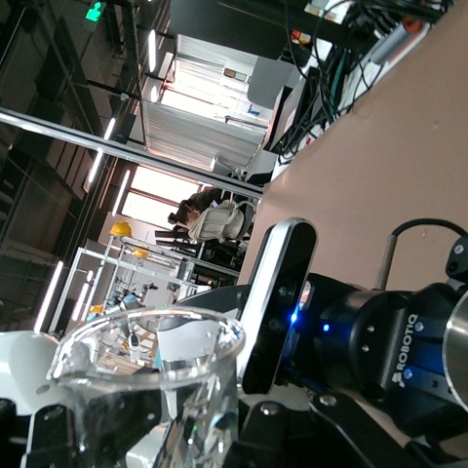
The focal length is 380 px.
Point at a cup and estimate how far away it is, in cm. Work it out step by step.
Location: (147, 374)
Edge pixels: (64, 387), (236, 387)
Size in pixels = 236 - 64 = 172 px
Real size ≈ 5.0 cm
Depth = focal length · real size / size in pixels = 380 · 5.0 / 172 = 11.0 cm
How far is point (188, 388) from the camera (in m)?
0.108
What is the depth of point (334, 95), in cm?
84.7
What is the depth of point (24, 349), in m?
0.392
